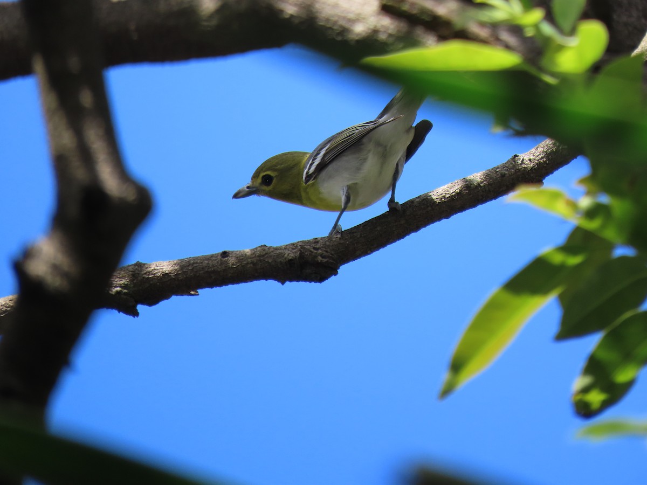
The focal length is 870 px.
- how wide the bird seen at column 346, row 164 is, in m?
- A gripper closing on the bird seen at column 346, row 164 needs an opening of about 0.041 m.
